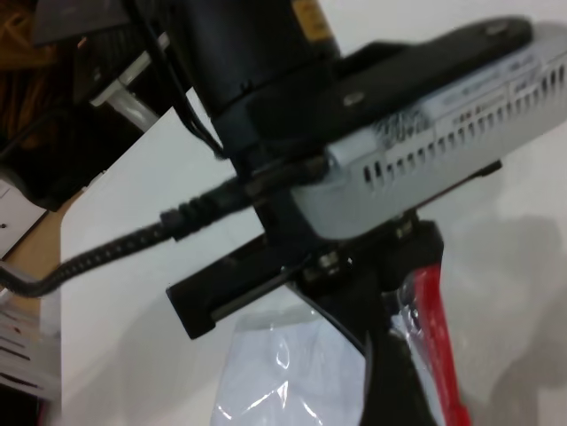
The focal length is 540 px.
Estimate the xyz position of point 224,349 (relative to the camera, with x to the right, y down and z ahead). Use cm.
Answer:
(-3.9, 9.6, 39.4)

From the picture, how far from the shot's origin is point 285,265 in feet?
0.651

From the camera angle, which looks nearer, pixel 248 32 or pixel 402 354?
pixel 402 354

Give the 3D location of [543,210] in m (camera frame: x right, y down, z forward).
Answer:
(0.146, -0.004, 0.300)

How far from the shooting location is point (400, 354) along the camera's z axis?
4.25 inches

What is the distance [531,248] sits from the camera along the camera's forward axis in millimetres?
293

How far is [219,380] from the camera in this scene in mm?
381

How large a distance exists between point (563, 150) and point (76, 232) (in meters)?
0.553

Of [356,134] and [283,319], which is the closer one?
[356,134]

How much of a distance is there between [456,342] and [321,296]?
0.127m

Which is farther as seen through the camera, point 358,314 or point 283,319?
point 283,319

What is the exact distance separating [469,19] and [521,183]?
6.46 inches

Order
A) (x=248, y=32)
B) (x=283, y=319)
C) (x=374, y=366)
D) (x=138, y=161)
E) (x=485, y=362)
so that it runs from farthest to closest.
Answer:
(x=138, y=161)
(x=283, y=319)
(x=485, y=362)
(x=248, y=32)
(x=374, y=366)

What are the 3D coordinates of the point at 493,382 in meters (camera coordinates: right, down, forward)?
(0.106, 0.081, 0.268)

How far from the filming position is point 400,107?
132 millimetres

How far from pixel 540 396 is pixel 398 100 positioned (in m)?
0.188

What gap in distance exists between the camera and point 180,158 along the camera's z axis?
594 millimetres

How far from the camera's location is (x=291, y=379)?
340 millimetres

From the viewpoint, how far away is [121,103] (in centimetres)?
129.4

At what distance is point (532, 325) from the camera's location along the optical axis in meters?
0.271

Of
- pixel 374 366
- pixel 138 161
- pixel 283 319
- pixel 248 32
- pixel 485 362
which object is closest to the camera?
pixel 374 366

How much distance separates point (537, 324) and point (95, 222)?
1.703ft
